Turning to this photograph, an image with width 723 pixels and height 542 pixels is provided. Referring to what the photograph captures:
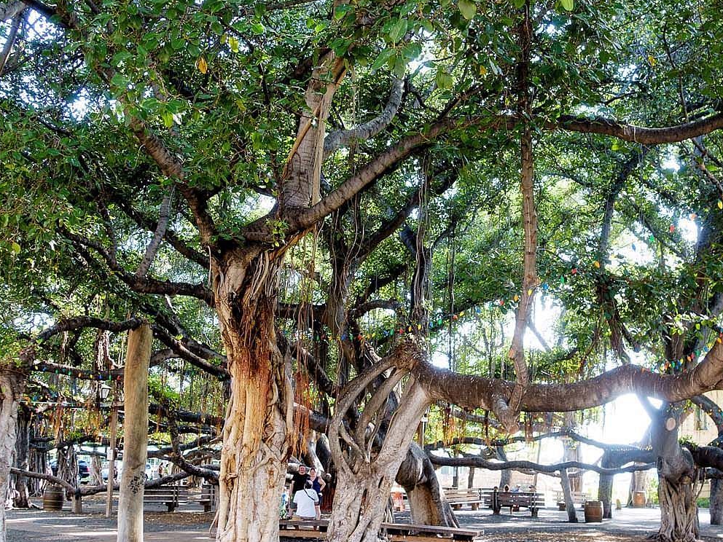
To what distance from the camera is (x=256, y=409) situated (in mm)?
7439

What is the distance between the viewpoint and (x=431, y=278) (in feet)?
34.9

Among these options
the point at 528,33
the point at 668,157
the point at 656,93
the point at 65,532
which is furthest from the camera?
the point at 65,532

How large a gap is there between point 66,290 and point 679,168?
784 cm

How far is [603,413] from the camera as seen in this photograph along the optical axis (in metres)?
13.9

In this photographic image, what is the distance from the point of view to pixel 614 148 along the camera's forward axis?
10.3 meters

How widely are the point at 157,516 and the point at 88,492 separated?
1.76m

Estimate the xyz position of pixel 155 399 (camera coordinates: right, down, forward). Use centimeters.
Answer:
(-343, 214, 1516)

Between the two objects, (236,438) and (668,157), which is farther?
(668,157)

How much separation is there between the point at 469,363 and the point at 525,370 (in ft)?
29.5

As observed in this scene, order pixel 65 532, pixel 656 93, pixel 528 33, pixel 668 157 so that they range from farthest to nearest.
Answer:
pixel 65 532
pixel 668 157
pixel 656 93
pixel 528 33

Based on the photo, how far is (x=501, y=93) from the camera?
7.35 metres

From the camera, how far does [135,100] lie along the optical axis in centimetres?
584

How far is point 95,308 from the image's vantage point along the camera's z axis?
36.4ft

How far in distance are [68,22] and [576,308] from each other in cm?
689

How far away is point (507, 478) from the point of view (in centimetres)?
2913

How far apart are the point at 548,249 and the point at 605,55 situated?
5259mm

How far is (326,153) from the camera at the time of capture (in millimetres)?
8041

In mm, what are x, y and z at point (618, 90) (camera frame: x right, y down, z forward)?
(2934, -2058, 9998)

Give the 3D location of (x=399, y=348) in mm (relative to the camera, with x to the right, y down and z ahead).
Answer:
(346, 689, 8003)

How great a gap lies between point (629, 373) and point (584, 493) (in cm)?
2429

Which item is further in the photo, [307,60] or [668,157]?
[668,157]

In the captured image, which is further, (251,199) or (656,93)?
(251,199)
